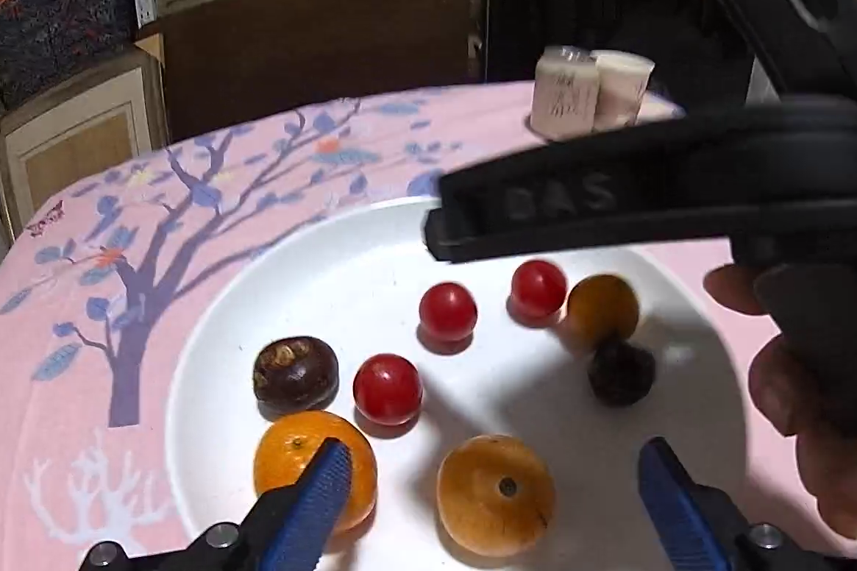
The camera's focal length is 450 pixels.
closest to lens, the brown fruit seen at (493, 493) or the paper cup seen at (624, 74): the brown fruit
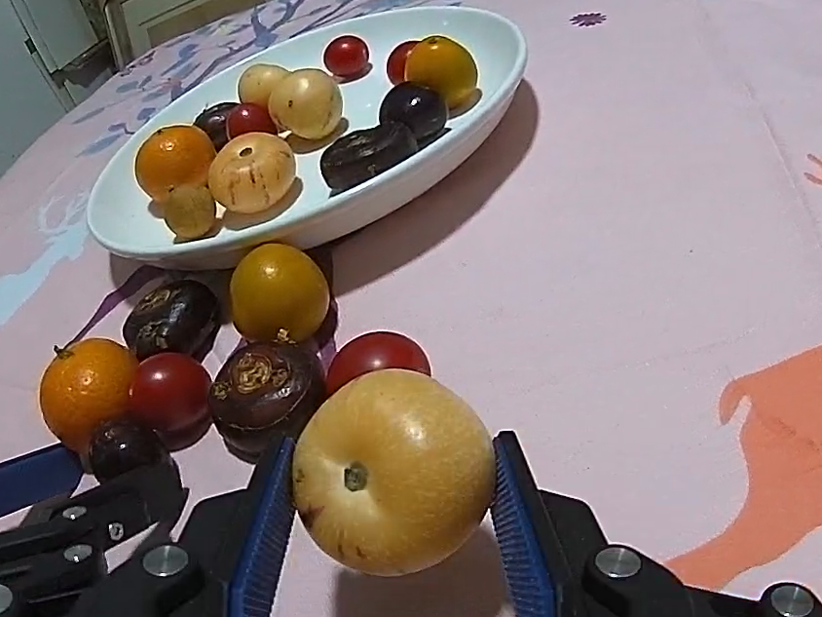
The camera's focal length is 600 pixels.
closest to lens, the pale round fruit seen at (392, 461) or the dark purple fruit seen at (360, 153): the pale round fruit
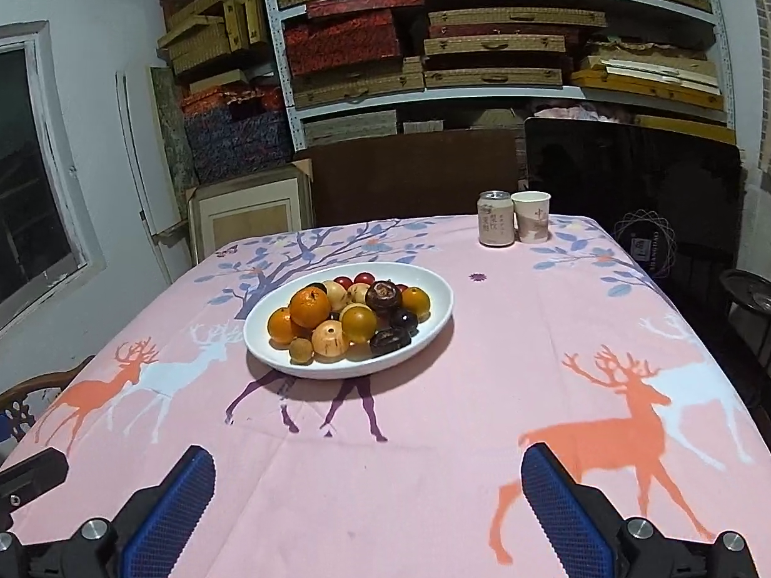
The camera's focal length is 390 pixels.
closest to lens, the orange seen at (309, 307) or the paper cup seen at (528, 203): the orange
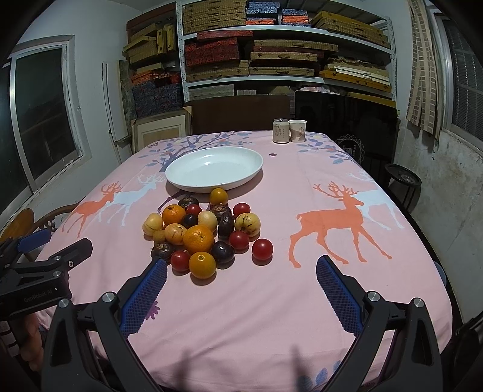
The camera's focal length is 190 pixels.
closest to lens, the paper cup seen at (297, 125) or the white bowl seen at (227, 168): the white bowl
